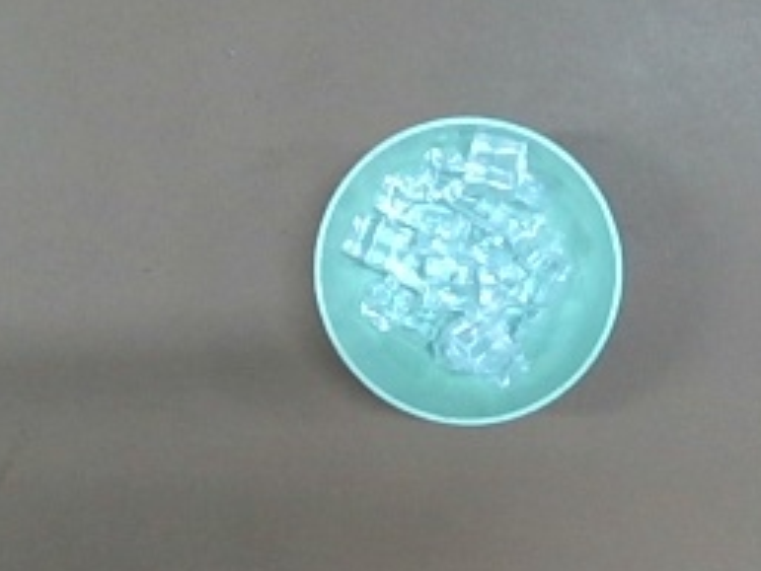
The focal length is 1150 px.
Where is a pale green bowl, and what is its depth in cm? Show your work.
Position in the image: (356, 356)
Edges: (315, 270), (623, 270)
Apparent size = 623 - 315 = 308 px
Actual size: about 13.7 cm
Depth = focal length * actual size / apparent size = 1150 * 13.7 / 308 = 51.2 cm
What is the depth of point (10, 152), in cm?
55.3
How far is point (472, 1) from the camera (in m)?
0.533
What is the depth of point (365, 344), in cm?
52.8
